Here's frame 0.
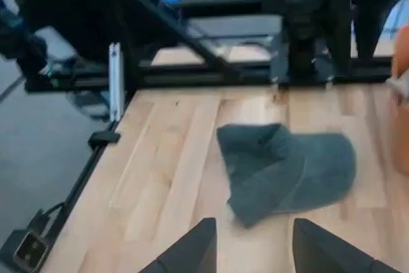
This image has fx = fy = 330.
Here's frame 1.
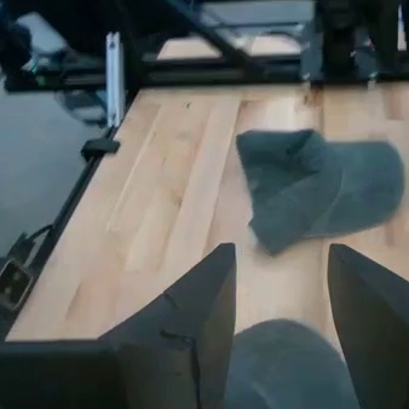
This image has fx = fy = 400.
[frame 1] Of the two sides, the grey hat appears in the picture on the right.
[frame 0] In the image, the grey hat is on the right.
